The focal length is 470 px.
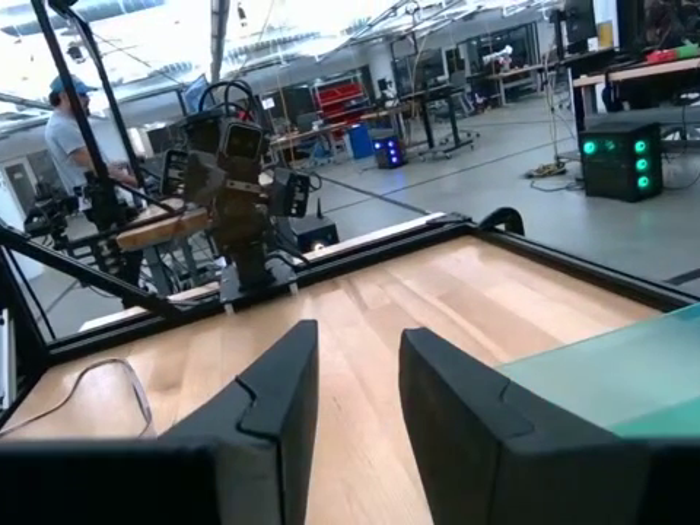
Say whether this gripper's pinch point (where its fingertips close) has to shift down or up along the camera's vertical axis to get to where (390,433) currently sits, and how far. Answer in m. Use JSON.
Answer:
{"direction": "down", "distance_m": 0.120}

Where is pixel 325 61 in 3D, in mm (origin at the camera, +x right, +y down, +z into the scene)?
(-290, -2367, 5543)

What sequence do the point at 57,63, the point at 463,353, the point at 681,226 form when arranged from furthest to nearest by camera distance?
the point at 681,226
the point at 57,63
the point at 463,353

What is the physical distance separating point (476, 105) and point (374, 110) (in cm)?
145.3

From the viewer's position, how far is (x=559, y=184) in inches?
158.67

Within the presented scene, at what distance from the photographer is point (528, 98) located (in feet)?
21.205

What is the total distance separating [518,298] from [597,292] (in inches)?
3.11

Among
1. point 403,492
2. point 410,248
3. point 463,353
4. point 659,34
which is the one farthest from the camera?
point 659,34

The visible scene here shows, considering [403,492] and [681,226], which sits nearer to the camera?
[403,492]

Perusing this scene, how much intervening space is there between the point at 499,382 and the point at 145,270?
216.1cm

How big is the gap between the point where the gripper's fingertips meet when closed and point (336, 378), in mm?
383

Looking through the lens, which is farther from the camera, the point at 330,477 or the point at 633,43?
the point at 633,43

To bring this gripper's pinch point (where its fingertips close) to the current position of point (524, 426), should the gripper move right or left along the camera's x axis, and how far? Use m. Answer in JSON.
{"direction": "right", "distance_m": 0.019}

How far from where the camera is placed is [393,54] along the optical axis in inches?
222.07

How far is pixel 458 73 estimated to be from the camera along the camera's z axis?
584.6cm

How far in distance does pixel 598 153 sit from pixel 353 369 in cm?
348.7

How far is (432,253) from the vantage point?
769 mm

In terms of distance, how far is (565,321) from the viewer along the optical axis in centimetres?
48.3

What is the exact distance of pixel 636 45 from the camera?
3429 millimetres

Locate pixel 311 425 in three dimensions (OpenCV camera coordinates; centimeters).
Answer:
(-0.7, 3.0, 8.6)

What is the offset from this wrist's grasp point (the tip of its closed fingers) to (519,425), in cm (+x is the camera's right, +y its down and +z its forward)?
(1.9, 0.4, -4.7)

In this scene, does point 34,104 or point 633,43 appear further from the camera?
point 34,104

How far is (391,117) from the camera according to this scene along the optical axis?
5937 millimetres

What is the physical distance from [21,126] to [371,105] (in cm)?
376.5

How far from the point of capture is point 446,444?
0.255 feet

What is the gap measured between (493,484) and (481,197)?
4306mm

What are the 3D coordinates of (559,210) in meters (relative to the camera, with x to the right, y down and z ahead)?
(1.474, -0.367, 3.434)
